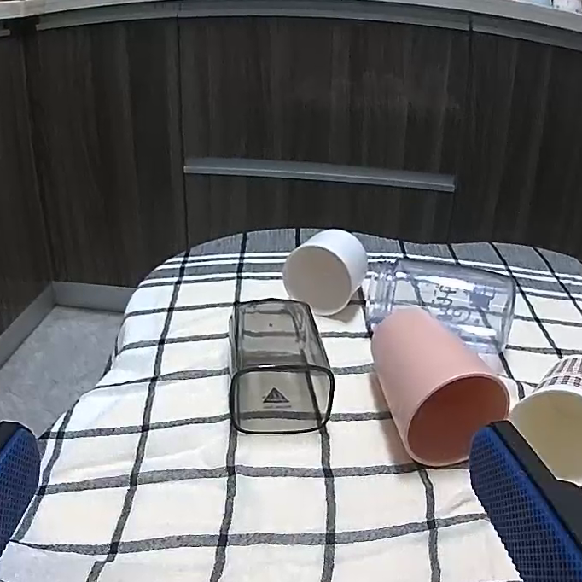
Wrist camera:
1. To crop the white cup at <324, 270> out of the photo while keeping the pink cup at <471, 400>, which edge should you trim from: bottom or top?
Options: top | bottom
top
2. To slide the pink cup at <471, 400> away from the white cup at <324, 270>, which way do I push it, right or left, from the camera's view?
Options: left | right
right
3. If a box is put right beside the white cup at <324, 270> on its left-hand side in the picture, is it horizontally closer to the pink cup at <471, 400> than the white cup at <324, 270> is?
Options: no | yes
no
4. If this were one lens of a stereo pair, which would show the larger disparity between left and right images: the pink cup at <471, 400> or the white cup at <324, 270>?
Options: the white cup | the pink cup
the pink cup
